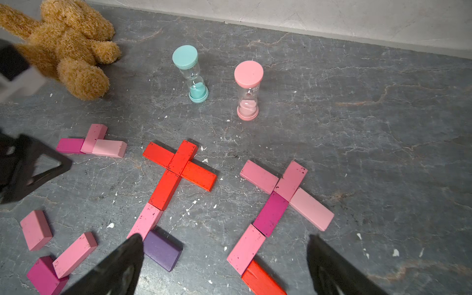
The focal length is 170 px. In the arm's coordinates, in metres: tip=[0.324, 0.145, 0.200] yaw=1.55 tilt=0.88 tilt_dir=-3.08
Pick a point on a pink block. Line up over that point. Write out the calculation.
Pink block: pixel (82, 247)
Going straight down, the gripper lands at: (239, 231)
Error right in the picture ≈ -0.257 m
Error up in the picture ≈ -0.024 m
Picture right, in the arm's axes = (cos(yaw), sin(yaw)) = (cos(1.55), sin(1.55)) = (0.021, 1.000)
Picture up, in the arm's axes = (-sin(yaw), cos(yaw)) = (-1.000, 0.021)
Move = error right * picture right + error up * picture up = -0.257 * (0.021, 1.000) + (-0.024) * (-1.000, 0.021) = (0.019, -0.258) m
New position = tip + move = (0.324, 0.145) + (0.019, -0.258) = (0.343, -0.113) m
Distance to move = sqrt(0.019^2 + (-0.258)^2) = 0.259 m
Lined up before the move (within 0.02 m)? 0.259 >= 0.02, so no
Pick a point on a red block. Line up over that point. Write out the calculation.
Red block: pixel (195, 174)
Going straight down, the gripper lands at: (239, 231)
Error right in the picture ≈ -0.075 m
Error up in the picture ≈ 0.084 m
Picture right, in the arm's axes = (cos(yaw), sin(yaw)) = (cos(1.55), sin(1.55)) = (0.021, 1.000)
Picture up, in the arm's axes = (-sin(yaw), cos(yaw)) = (-1.000, 0.021)
Move = error right * picture right + error up * picture up = -0.075 * (0.021, 1.000) + 0.084 * (-1.000, 0.021) = (-0.086, -0.073) m
New position = tip + move = (0.324, 0.145) + (-0.086, -0.073) = (0.238, 0.072) m
Distance to move = sqrt((-0.086)^2 + (-0.073)^2) = 0.113 m
Lined up before the move (within 0.02 m)? 0.113 >= 0.02, so no
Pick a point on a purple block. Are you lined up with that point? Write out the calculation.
Purple block: pixel (269, 216)
Going straight down, the gripper lands at: (239, 231)
Error right in the picture ≈ 0.048 m
Error up in the picture ≈ 0.020 m
Picture right, in the arm's axes = (cos(yaw), sin(yaw)) = (cos(1.55), sin(1.55)) = (0.021, 1.000)
Picture up, in the arm's axes = (-sin(yaw), cos(yaw)) = (-1.000, 0.021)
Move = error right * picture right + error up * picture up = 0.048 * (0.021, 1.000) + 0.020 * (-1.000, 0.021) = (-0.019, 0.048) m
New position = tip + move = (0.324, 0.145) + (-0.019, 0.048) = (0.305, 0.193) m
Distance to move = sqrt((-0.019)^2 + 0.048^2) = 0.052 m
Lined up (within 0.02 m)? 0.052 >= 0.02, so no
